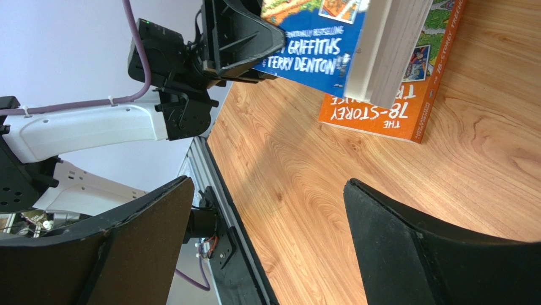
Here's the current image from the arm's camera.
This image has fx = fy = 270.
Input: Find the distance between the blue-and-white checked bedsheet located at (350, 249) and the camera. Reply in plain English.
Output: This image doesn't seem to have a blue-and-white checked bedsheet in it.
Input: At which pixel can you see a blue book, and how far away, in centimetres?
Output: (317, 38), 20.2 cm
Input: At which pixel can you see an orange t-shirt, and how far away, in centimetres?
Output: No orange t-shirt in view, so I can't say.
